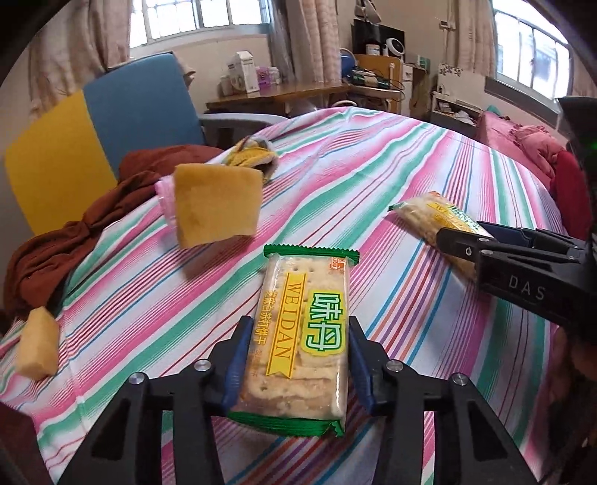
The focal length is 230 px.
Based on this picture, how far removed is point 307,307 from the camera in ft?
0.371

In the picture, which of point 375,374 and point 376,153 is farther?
point 376,153

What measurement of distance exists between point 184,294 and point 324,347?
0.112m

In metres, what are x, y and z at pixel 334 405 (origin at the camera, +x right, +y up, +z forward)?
(0.016, -0.060, 0.081)

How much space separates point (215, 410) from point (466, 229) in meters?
0.192

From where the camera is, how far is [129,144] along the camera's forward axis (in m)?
0.540

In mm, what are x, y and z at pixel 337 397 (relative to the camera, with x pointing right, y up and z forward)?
(17, -57, 83)

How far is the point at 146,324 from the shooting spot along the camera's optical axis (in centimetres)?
13.8

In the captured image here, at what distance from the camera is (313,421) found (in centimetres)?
7.9

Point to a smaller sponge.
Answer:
(37,345)

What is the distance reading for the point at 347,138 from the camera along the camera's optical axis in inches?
12.73

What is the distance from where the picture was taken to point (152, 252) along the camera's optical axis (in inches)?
7.53

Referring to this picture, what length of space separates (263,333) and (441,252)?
14.5cm

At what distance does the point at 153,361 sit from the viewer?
0.388ft

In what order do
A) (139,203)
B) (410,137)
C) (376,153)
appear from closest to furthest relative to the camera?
(139,203) → (376,153) → (410,137)

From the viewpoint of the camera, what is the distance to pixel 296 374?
9.1cm

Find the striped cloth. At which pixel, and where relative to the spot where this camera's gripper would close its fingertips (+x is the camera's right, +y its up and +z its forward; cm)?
(391,164), offset (12.3, 16.0, 13.0)

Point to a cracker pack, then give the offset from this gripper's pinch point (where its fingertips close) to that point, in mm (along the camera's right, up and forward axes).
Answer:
(304, 328), offset (4, 3, -25)

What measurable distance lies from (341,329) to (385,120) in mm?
500

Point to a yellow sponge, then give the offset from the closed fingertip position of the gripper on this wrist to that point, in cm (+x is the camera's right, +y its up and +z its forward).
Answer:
(216,203), offset (-5.5, 7.5, 1.7)
